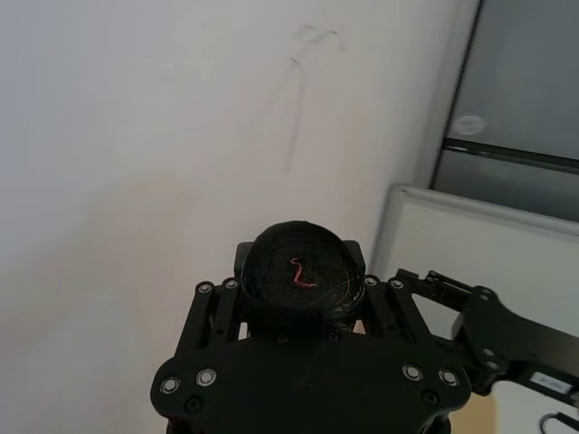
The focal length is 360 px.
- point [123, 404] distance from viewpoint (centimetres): 27
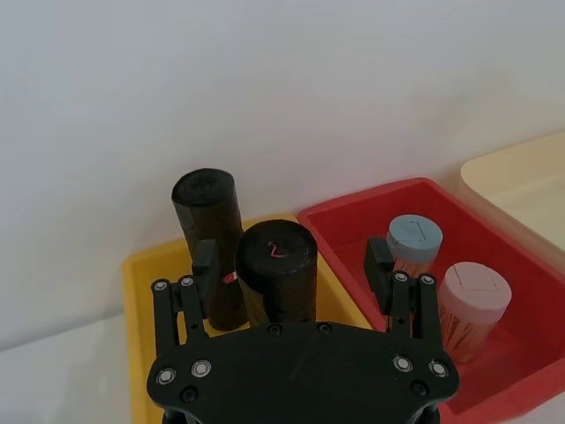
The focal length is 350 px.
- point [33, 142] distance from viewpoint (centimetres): 26
